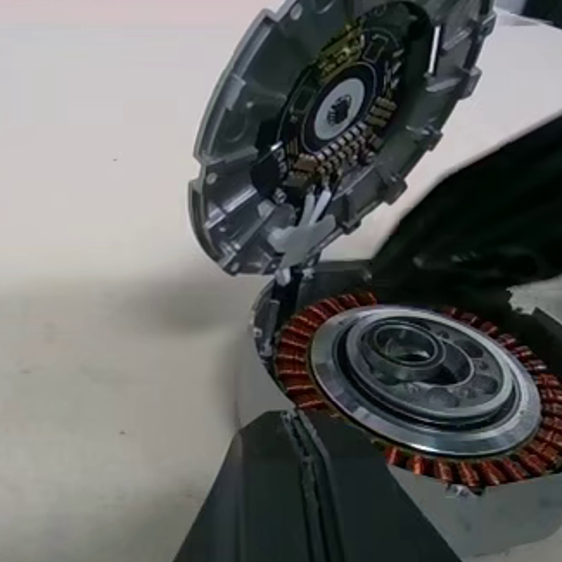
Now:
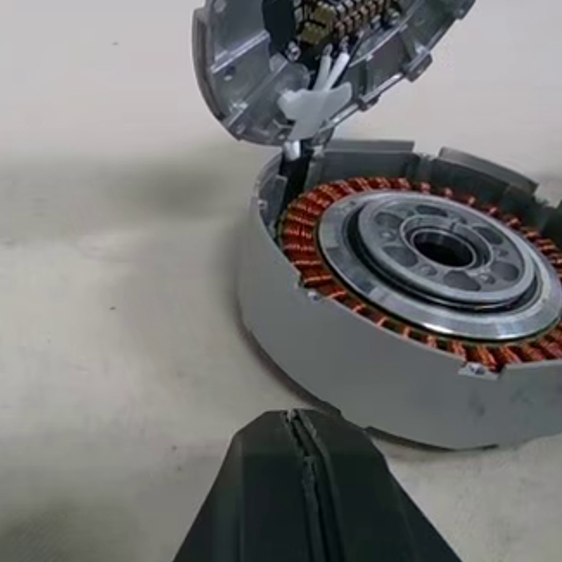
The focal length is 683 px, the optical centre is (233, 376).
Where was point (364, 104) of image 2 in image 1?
[347, 229]
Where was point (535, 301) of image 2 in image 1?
[513, 414]
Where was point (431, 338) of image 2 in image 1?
[417, 457]
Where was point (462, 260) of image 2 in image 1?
[443, 376]
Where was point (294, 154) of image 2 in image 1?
[285, 280]
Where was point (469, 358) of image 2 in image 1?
[454, 479]
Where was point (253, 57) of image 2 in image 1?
[243, 209]
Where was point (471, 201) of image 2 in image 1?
[452, 312]
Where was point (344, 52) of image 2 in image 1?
[326, 190]
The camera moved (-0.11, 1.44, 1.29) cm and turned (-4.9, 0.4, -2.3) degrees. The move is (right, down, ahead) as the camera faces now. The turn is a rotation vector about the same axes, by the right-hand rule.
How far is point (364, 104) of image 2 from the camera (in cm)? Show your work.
Same point in image 1: (347, 229)
Lens distortion: small
Corrected for the turn = (347, 229) rotated by (4.9, -0.4, 2.3) degrees = (352, 172)
Shift in y = 172 - 104 = 68 px
Pixels from centre = 172 - 376 = -204 px
Depth = (focal length * move down - pixels from centre * move ahead) / shift = (683 * 1.44 - (-204) * 1.29) / 68 = (983.52 - (-263.16)) / 68 = 1246.68 / 68 = 18.3 cm
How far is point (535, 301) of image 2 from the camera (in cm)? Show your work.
Same point in image 1: (513, 414)
Lens distortion: small
Corrected for the turn = (513, 414) rotated by (4.9, -0.4, 2.3) degrees = (506, 367)
Shift in y = 367 - 301 = 66 px
Pixels from centre = 367 - 376 = -9 px
Depth = (focal length * move down - pixels from centre * move ahead) / shift = (683 * 1.44 - (-9) * 1.29) / 66 = (983.52 - (-11.61)) / 66 = 995.13 / 66 = 15.1 cm
